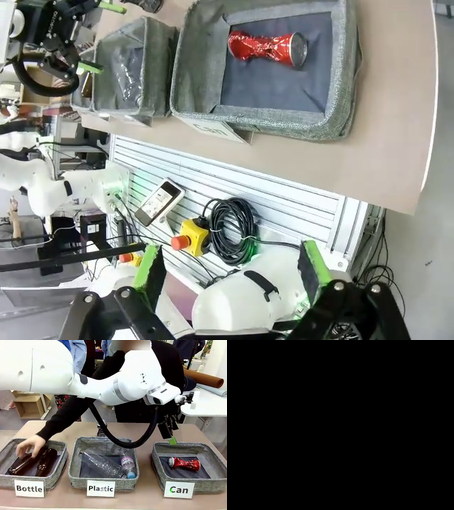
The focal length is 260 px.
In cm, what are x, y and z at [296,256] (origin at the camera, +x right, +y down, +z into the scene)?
(13.9, 16.3, 47.7)

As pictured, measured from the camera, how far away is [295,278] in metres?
0.431

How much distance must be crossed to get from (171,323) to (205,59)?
445mm

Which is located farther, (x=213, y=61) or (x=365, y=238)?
(x=365, y=238)

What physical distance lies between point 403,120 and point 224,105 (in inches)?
11.87

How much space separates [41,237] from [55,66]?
2827mm

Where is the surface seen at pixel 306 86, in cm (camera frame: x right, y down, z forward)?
(11.8, -13.0, 34.9)

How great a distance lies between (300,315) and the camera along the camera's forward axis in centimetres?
42.4

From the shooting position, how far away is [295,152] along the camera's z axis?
37.6 centimetres

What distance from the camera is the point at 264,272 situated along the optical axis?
0.418 metres

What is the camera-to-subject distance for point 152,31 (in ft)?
1.507

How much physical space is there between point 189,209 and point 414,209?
595 millimetres

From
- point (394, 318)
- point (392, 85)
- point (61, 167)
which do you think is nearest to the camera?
point (394, 318)

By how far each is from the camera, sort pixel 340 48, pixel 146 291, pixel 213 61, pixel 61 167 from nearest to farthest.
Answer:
pixel 146 291, pixel 340 48, pixel 213 61, pixel 61 167

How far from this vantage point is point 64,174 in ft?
2.840

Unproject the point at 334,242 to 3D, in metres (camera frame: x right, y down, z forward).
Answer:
(0.214, 0.136, 0.467)

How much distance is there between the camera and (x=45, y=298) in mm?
2781

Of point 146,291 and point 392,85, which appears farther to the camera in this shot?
point 392,85

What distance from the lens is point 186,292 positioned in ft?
2.206

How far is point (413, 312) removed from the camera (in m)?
0.853

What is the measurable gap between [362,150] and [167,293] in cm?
66.9

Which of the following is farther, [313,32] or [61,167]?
[61,167]

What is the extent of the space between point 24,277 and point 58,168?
6.559ft
